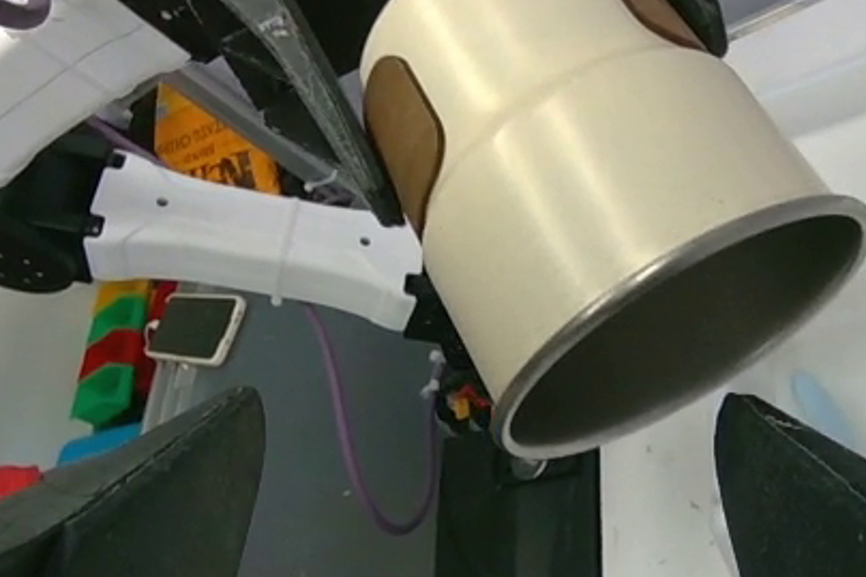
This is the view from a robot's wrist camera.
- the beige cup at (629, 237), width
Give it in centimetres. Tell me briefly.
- My estimate is 6.1cm.
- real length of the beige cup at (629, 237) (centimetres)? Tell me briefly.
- Roughly 10.1cm at its longest.
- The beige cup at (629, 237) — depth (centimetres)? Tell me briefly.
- It's about 12.0cm away.
